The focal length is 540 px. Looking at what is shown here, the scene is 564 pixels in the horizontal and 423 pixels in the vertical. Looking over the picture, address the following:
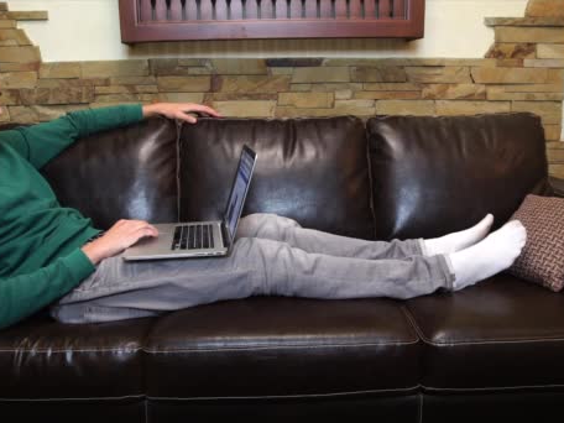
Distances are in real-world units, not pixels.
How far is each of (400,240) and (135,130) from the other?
923 mm

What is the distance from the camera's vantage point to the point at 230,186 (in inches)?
67.6

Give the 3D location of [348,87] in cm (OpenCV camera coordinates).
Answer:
(28, -53, 230)

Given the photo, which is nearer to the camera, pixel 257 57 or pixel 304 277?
pixel 304 277

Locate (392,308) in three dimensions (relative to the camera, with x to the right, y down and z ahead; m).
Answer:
(0.27, 0.24, 1.32)

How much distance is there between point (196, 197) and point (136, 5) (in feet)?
2.82

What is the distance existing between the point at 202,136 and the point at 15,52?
1029 mm

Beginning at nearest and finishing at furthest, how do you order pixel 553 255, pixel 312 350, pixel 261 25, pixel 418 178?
pixel 312 350, pixel 553 255, pixel 418 178, pixel 261 25

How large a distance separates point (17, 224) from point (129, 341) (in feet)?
1.46

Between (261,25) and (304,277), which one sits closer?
(304,277)

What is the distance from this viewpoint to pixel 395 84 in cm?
231

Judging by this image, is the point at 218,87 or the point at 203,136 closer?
the point at 203,136

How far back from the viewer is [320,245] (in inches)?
60.4

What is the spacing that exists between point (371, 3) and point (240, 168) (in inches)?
39.0

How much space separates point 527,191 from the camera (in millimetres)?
1769

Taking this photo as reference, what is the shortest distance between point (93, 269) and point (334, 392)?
63cm

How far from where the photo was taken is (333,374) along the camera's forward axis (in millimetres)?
1193

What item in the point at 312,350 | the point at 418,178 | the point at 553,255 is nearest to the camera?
the point at 312,350

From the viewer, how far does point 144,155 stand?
5.67 ft

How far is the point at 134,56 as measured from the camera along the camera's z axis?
2268 millimetres

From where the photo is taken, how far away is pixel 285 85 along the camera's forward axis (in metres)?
2.29

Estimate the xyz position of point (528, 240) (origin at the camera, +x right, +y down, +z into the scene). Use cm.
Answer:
(69, 8, 151)

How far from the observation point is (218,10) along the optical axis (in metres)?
2.09
